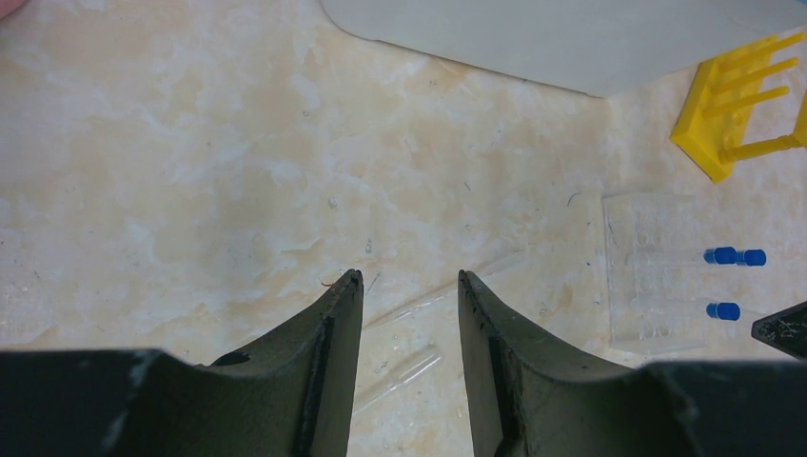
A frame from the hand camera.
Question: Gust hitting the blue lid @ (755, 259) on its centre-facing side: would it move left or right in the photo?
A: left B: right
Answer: B

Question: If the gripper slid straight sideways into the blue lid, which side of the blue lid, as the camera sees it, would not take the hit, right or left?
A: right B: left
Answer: A

